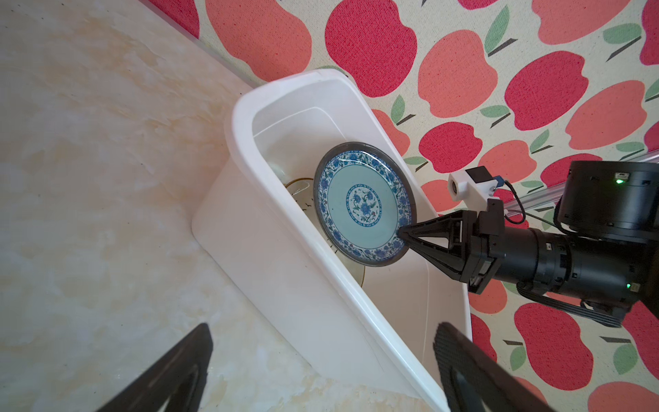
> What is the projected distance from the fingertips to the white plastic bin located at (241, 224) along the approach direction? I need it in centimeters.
11.1cm.
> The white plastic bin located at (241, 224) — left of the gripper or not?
Yes.
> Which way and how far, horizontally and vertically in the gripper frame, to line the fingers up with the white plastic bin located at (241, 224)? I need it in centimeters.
Left: 7.4cm; down: 2.0cm.
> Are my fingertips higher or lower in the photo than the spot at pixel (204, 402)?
Higher.
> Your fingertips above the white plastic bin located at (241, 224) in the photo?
No.
